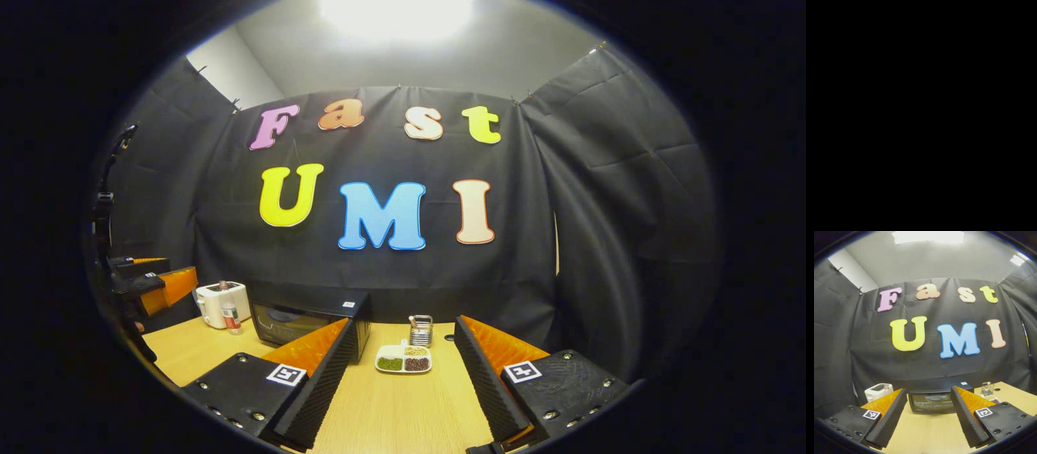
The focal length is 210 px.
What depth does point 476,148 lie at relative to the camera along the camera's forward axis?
86.0 cm

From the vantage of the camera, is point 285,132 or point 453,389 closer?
point 453,389

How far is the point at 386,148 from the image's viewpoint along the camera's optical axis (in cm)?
85.7

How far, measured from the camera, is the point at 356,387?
35.4 centimetres

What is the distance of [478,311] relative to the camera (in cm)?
78.1

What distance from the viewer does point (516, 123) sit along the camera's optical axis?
89.3 centimetres

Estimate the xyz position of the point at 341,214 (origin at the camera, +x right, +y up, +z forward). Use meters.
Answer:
(-0.251, 0.059, 0.830)

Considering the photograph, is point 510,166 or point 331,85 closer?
point 510,166

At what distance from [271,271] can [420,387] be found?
825 mm

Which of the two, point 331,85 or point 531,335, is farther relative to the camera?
point 331,85

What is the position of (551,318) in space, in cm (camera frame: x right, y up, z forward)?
(68.6, -46.8, 69.2)

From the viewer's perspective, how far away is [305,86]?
1.709 m

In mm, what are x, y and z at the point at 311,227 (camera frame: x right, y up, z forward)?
(-387, 2, 827)

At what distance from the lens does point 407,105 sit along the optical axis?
2.958ft

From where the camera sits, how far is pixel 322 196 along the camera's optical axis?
0.837 metres

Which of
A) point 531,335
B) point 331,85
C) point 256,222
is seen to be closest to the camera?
point 531,335

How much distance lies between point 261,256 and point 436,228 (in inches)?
32.12

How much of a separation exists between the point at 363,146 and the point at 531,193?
0.792m

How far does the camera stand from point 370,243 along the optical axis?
2.678 feet

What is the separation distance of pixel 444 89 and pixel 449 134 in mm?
394

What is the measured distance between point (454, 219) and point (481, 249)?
0.597 feet

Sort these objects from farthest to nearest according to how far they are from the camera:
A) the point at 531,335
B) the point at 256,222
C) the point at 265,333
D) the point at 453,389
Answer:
1. the point at 256,222
2. the point at 531,335
3. the point at 265,333
4. the point at 453,389

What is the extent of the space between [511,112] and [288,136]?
1224mm
